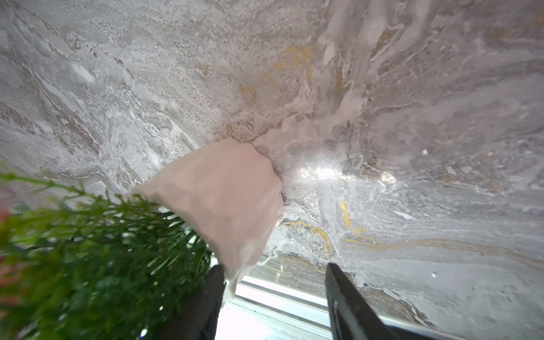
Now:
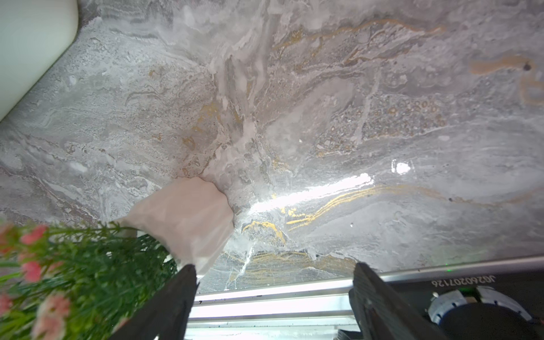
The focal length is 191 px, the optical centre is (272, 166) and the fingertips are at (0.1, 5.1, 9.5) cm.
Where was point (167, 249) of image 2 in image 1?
[214, 253]
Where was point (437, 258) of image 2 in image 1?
out of view
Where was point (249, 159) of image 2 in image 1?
[329, 147]
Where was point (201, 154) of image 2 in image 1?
[260, 116]
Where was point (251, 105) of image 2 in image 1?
[372, 72]
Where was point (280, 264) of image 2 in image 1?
[313, 274]
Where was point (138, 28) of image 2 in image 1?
out of view
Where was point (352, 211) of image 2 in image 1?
[444, 261]
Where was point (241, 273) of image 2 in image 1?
[261, 264]
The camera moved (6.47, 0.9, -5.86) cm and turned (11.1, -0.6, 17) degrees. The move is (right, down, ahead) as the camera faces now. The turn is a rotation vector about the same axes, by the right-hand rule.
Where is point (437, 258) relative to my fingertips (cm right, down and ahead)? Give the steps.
In image 1: out of view, so can't triangulate
Estimated depth ≈ 17.3 cm
Right of the camera ≈ 15.0 cm
Down from the camera ≈ 7.8 cm
Offset = (right, down, depth) − fingertips = (15.0, 7.8, 17.3) − (0.1, 5.1, 9.5) = (14.9, 2.7, 7.8) cm
Would the fingertips close on that exact spot? no
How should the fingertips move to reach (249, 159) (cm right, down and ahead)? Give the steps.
In image 1: (329, 147)
Lens distortion: small
Corrected for the turn = (329, 147) rotated by (-11.1, 0.6, -17) degrees = (328, 167)
Parallax in x = 328 − 249 = 79 px
Pixels from centre = 328 − 272 = 56 px
Depth = (focal length × move right − pixels from centre × move ahead) ÷ parallax = (191 × 6.47 − 56 × (-5.86)) ÷ 79 = (1235.77 − (-328.16)) ÷ 79 = 1563.93 ÷ 79 = 19.8 cm
Right of the camera = (x − centre x) × depth ÷ focal length = (249 − 272) × 19.8 ÷ 191 = -2.4 cm
Down from the camera = (y − centre y) × depth ÷ focal length = (159 − 166) × 19.8 ÷ 191 = -0.7 cm
Offset = (right, down, depth) − fingertips = (-2.4, -0.7, 19.8) − (0.1, 5.1, 9.5) = (-2.5, -5.8, 10.3) cm
Would the fingertips close on that exact spot? no
